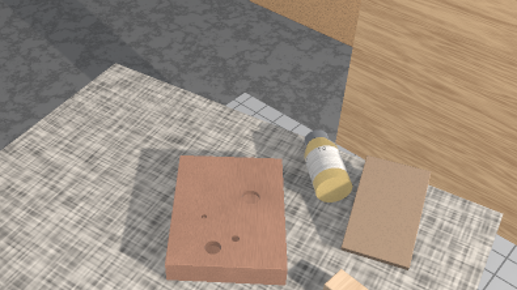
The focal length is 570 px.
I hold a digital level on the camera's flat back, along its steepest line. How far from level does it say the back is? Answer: About 47 deg.
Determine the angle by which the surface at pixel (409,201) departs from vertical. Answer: About 68 deg.
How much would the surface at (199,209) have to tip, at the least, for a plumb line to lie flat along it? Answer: About 88 deg.
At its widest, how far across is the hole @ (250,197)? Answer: About 2.0 cm.
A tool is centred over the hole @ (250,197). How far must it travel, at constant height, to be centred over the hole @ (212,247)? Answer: About 8.2 cm.
